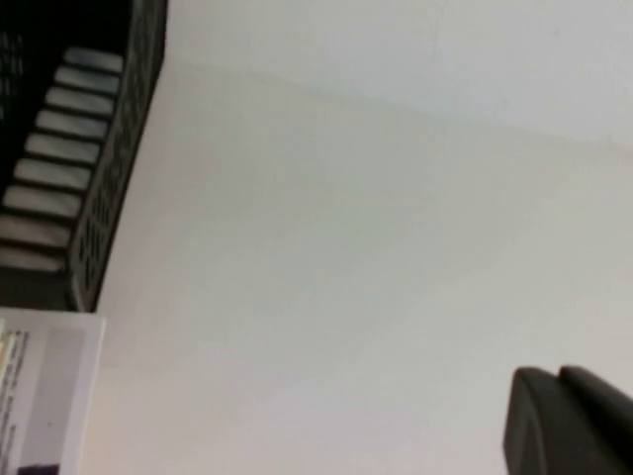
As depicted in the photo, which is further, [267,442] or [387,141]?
[387,141]

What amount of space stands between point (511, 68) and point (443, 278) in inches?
7.87

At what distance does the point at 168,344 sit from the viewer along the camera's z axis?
39.2 centimetres

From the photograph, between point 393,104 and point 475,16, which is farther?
point 393,104

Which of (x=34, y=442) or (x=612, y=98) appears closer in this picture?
(x=34, y=442)

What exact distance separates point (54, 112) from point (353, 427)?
0.324m

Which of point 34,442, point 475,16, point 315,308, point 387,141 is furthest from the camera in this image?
point 387,141

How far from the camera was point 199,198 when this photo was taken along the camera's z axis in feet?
1.503

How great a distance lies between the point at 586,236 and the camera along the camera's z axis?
0.536 m

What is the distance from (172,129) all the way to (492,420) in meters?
0.328

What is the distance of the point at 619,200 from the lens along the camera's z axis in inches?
22.49

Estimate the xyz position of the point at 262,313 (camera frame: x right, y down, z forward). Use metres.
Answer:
(-0.036, 0.044, 0.420)

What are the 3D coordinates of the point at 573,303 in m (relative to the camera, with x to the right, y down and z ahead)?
(0.210, 0.043, 0.492)

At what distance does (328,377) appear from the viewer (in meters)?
0.407

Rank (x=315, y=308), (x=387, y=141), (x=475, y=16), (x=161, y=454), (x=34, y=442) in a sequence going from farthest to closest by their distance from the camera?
(x=387, y=141)
(x=475, y=16)
(x=315, y=308)
(x=161, y=454)
(x=34, y=442)

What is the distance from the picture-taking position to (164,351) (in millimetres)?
389

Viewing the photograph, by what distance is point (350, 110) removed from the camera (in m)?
0.549

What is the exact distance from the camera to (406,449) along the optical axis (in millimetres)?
393

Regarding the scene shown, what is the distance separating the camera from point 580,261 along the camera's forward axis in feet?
1.701

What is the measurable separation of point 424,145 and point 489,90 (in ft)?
0.249

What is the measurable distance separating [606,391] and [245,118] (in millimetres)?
445

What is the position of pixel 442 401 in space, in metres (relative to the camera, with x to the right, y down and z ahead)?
(0.089, 0.104, 0.417)

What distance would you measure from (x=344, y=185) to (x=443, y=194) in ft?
0.294
